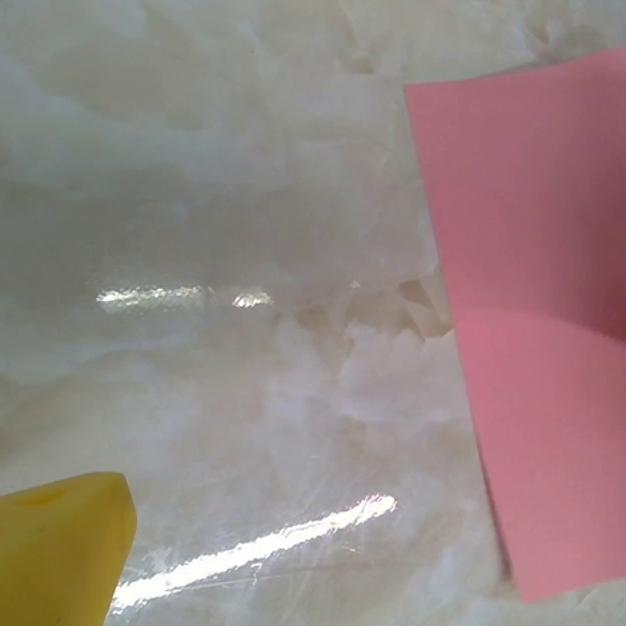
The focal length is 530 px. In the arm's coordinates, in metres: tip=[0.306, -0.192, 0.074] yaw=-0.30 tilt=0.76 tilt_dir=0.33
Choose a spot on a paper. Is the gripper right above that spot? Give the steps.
Paper: at (565, 225)
Where the gripper would land: (257, 430)
Error right in the image ~ 0.125 m
Error up in the image ~ 0.065 m
Image right, in the arm's axes = (cos(yaw), sin(yaw)) = (cos(-0.30), sin(-0.30)) = (0.955, -0.296)
Image up, in the arm's axes = (-sin(yaw), cos(yaw)) = (0.296, 0.955)
Move = error right * image right + error up * image up = 0.125 * (0.955, -0.296) + 0.065 * (0.296, 0.955) = (0.139, 0.025) m
Goal = tip + move = (0.306, -0.192) + (0.139, 0.025) = (0.445, -0.167) m
Length of the move = sqrt(0.139**2 + 0.025**2) = 0.141 m
Lined up (within 0.02 m)? 0.141 >= 0.02, so no
